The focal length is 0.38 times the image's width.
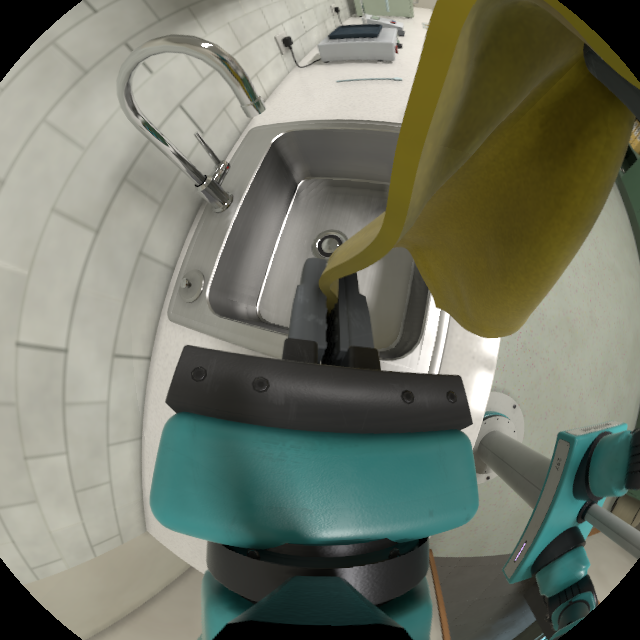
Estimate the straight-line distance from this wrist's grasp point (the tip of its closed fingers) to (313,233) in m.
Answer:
0.484

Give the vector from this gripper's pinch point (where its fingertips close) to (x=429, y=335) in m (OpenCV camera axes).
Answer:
(0.151, 0.039, 0.182)

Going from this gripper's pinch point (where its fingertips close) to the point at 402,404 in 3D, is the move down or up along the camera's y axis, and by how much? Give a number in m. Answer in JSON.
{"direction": "down", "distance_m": 0.043}

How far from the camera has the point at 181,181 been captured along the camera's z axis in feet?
1.255

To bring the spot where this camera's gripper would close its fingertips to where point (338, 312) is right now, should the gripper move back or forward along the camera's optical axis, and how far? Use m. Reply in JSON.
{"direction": "back", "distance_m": 0.036}

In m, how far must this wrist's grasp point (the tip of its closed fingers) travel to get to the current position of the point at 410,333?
0.310

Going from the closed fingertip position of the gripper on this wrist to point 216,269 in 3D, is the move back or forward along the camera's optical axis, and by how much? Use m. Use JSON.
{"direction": "forward", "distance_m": 0.289}

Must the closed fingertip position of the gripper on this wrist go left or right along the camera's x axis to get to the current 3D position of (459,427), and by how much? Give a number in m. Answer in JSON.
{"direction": "right", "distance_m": 0.044}

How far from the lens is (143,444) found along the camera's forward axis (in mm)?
401

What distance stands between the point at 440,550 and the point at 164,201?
2.067m

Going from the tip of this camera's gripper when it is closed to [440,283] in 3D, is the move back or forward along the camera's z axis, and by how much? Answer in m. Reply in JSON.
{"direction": "forward", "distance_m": 0.067}

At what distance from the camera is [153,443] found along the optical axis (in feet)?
1.292

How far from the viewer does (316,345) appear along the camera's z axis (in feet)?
0.263

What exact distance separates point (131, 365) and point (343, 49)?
3.597 feet

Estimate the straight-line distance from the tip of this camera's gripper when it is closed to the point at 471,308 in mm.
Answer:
118

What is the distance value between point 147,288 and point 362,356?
1.551 feet

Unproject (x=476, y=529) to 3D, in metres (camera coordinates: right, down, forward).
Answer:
(0.975, 1.305, 0.852)

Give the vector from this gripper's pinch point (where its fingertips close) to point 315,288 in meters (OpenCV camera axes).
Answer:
(-0.004, 0.005, -0.031)

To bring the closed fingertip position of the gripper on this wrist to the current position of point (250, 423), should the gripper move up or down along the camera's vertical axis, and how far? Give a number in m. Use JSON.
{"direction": "down", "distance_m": 0.045}

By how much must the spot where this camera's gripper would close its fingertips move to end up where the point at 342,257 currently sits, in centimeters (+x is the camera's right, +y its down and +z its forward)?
(0.5, -0.1, -5.8)
